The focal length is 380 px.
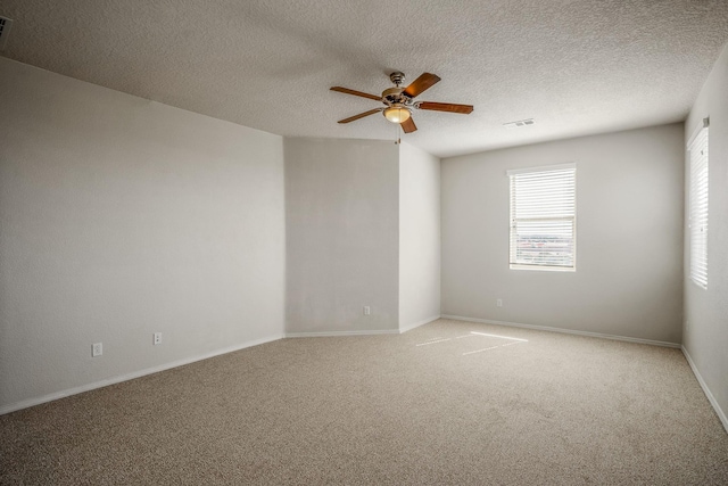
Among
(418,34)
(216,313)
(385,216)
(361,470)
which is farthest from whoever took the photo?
(385,216)

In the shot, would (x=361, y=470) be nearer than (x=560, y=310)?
Yes

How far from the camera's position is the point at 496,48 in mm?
2721

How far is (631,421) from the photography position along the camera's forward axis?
2.65 m

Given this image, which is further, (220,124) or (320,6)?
(220,124)

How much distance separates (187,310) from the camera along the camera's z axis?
4012 millimetres

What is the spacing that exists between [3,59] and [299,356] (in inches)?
140

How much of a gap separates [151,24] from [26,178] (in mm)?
1648

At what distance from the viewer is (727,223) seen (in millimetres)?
2637

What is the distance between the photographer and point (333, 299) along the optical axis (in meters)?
5.13

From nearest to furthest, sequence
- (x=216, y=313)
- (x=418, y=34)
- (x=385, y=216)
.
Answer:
(x=418, y=34)
(x=216, y=313)
(x=385, y=216)

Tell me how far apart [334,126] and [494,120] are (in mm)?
1847

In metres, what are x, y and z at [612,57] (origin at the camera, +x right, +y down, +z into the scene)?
(1.86, -1.39, 2.85)

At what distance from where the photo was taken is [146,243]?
3688 millimetres

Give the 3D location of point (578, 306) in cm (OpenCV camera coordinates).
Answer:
(287, 85, 509)

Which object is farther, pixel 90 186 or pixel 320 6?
pixel 90 186

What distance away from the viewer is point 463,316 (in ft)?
19.9

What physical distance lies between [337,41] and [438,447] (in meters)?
2.73

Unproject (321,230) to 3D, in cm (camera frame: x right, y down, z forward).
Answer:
(-58, -17, 514)

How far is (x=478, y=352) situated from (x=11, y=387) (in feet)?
13.8

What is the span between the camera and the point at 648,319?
4.64m

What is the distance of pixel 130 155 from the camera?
11.7 feet

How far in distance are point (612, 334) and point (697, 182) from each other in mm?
2110
